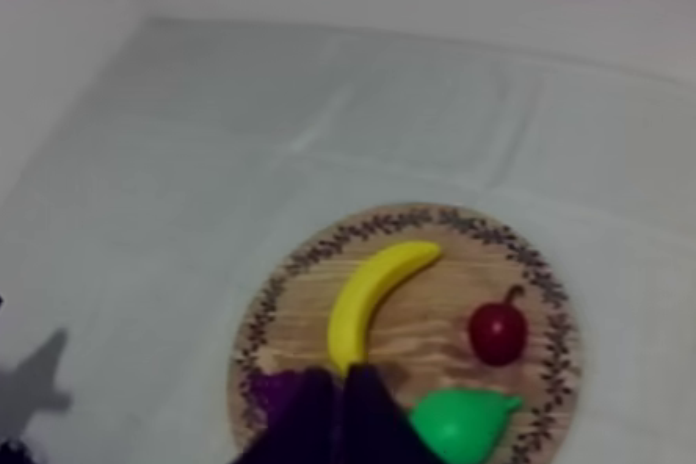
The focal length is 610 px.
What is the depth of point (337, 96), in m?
0.699
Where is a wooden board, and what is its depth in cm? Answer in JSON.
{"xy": [491, 262], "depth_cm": 52.4}
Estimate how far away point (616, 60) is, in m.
0.598
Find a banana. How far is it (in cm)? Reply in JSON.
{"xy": [384, 270], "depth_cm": 52.2}
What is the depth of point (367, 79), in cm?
69.9
